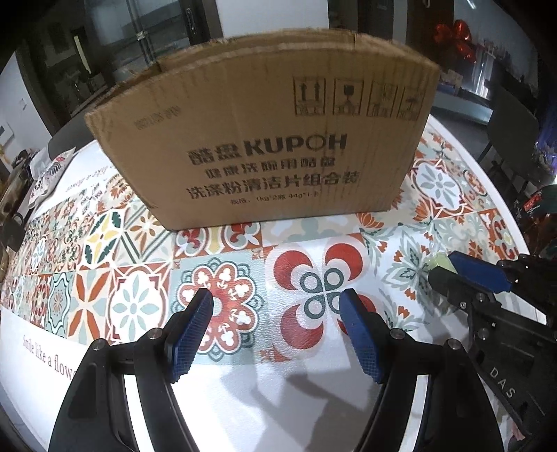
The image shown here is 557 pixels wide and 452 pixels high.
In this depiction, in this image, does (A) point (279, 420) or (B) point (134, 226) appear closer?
(A) point (279, 420)

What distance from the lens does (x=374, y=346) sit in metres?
0.070

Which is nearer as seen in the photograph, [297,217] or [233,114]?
[233,114]

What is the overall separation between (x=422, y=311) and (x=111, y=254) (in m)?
0.336

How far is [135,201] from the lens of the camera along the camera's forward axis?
248 millimetres

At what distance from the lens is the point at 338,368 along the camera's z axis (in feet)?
0.430

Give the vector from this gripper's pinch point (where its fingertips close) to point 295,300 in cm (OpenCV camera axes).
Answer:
(1.5, 1.6, 3.2)

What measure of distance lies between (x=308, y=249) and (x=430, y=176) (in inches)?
7.80

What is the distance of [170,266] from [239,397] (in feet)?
0.441

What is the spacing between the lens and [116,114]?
0.086 meters

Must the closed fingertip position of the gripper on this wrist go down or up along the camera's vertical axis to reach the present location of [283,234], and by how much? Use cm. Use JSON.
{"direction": "up", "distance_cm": 3.7}

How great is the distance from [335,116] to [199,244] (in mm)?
162

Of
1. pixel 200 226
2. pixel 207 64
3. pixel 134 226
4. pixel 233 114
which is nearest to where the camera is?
pixel 207 64

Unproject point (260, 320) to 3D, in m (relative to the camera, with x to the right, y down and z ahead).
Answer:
(-0.012, 0.065, 0.157)

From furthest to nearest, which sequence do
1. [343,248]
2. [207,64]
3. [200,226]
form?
[200,226] → [343,248] → [207,64]

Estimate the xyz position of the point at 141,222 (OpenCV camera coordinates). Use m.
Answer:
(-0.165, -0.017, 0.225)

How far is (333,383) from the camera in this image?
0.412 feet

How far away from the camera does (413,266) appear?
163 mm

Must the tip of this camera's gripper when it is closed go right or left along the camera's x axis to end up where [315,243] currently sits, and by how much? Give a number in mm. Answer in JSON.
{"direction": "right", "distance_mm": 35}

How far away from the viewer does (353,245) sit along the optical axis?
0.595 ft

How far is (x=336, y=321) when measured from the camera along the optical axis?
0.150m

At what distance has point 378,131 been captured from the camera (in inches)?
4.41

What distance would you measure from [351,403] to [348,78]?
20.8cm

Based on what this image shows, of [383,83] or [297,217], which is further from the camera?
[297,217]

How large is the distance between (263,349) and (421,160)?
0.299m

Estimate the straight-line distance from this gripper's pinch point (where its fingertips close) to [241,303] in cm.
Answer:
4.8

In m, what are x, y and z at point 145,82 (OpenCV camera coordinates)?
(-0.069, -0.082, 0.075)
